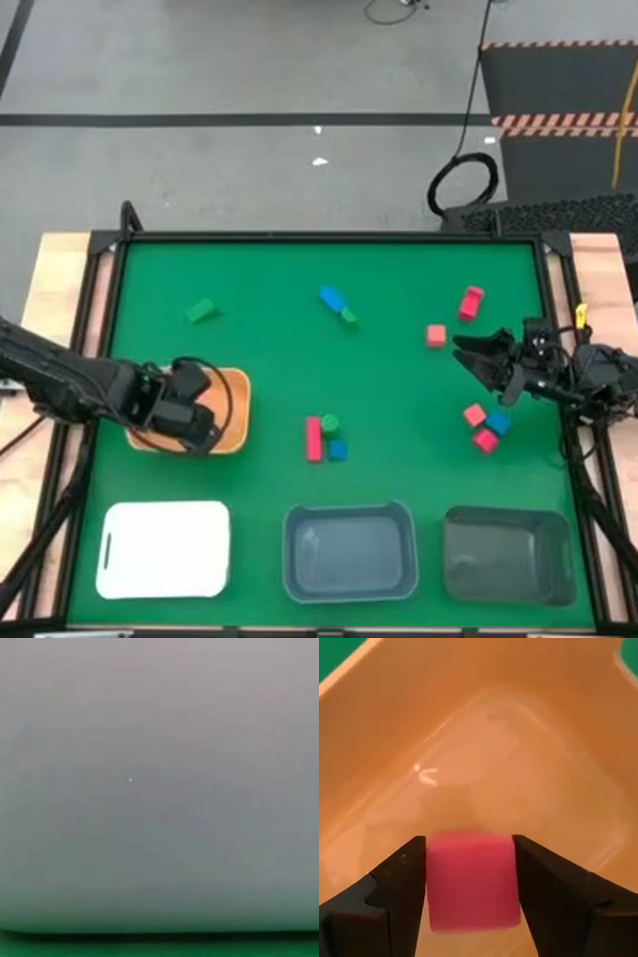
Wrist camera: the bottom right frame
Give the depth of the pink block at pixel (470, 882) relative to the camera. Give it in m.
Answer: 0.093
